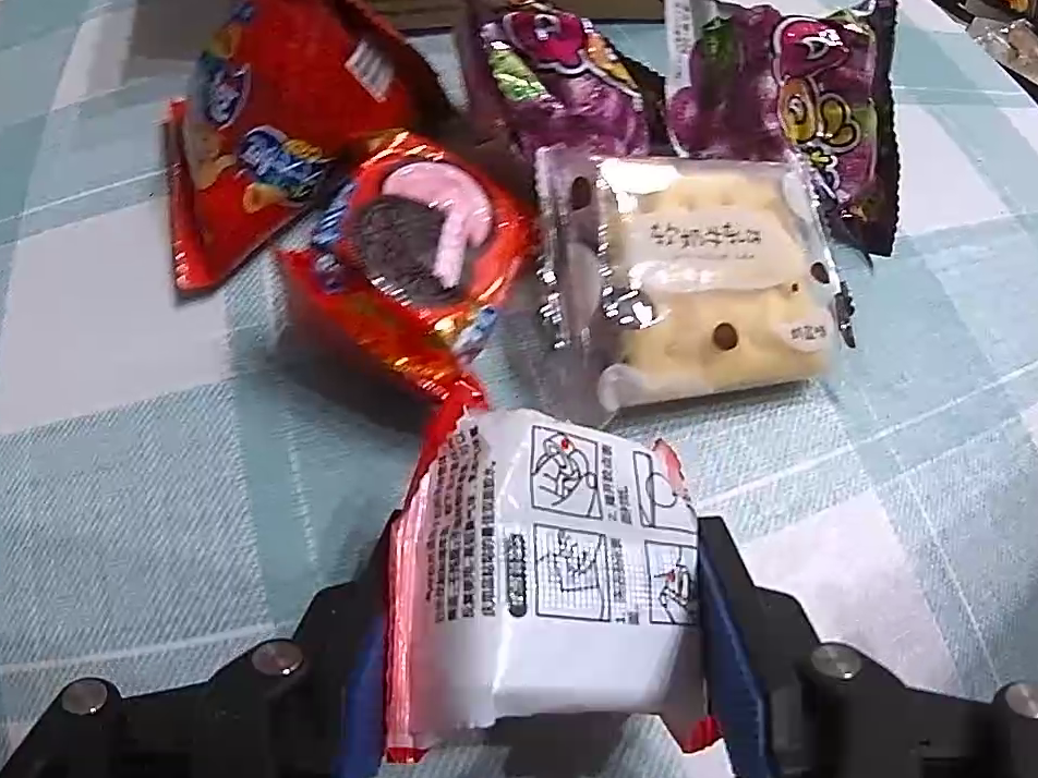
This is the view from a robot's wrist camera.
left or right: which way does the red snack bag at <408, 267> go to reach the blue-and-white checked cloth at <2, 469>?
left
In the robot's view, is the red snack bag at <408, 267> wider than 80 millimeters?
no
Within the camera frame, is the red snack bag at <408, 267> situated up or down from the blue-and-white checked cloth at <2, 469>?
up
